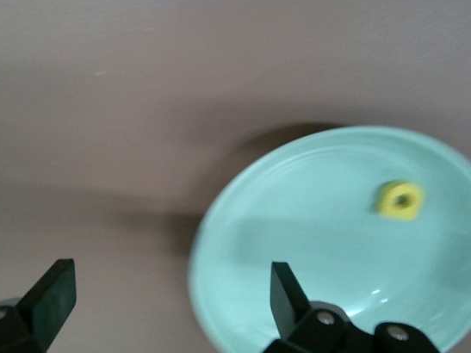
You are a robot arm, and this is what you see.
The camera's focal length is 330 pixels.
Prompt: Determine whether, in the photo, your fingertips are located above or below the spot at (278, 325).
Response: In the photo, the fingertips are above the spot at (278, 325).

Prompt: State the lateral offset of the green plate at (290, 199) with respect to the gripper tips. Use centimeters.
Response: Estimate: 7.4 centimeters right.

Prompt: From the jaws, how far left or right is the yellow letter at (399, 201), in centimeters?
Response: Best guess: 14.7 centimeters right.

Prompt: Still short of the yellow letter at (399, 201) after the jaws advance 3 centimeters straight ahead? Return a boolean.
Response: true

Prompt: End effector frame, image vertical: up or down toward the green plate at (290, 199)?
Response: Looks like up.

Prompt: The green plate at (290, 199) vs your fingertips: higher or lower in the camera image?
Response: In the camera image, the green plate at (290, 199) appears higher than the fingertips.

